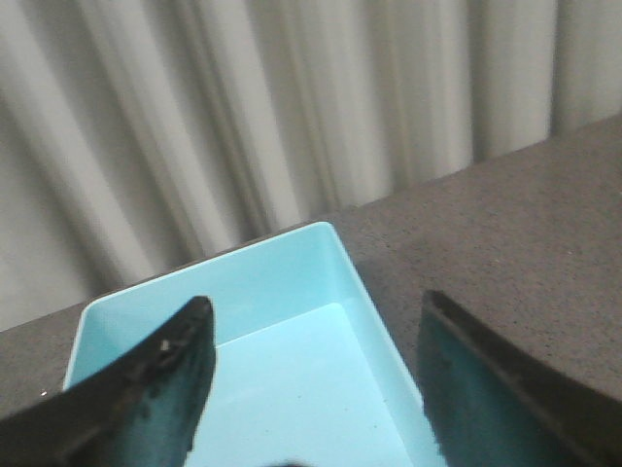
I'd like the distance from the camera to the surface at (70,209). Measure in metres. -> 0.616 metres
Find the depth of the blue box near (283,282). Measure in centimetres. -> 48.4 centimetres
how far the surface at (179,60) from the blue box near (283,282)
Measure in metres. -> 0.283 metres
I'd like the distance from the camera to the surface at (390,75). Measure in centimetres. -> 62.5 centimetres
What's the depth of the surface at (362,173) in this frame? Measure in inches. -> 26.3 inches
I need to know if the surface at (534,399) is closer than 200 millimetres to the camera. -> yes
